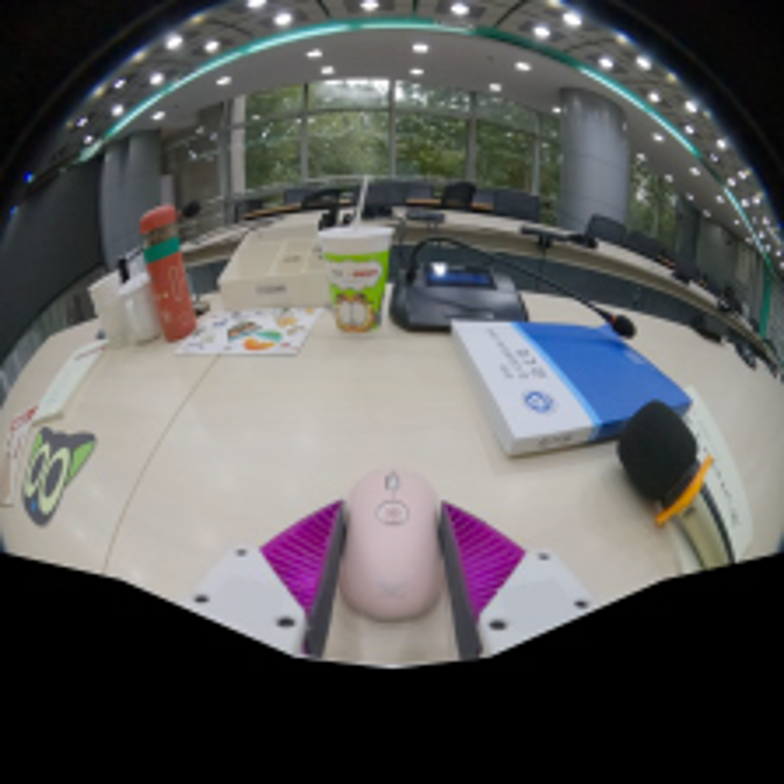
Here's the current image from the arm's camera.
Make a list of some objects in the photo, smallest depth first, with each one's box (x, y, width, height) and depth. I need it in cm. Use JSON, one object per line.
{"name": "blue and white box", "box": [452, 322, 238, 133], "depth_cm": 27.1}
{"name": "red bottle", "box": [140, 206, 56, 137], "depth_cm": 29.1}
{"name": "green paper cup", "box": [318, 224, 74, 108], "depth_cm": 31.1}
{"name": "black foam microphone", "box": [406, 238, 231, 102], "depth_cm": 34.1}
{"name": "colorful printed paper", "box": [175, 308, 147, 49], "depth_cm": 40.7}
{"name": "beige storage tray", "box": [217, 228, 112, 84], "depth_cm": 45.7}
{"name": "black office chair", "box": [441, 182, 35, 28], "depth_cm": 221.6}
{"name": "black office chair", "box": [584, 214, 42, 31], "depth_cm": 225.3}
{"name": "black office chair", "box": [494, 189, 45, 35], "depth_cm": 237.1}
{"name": "black office chair", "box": [284, 189, 31, 17], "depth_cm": 342.6}
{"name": "black office chair", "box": [406, 182, 28, 18], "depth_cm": 371.9}

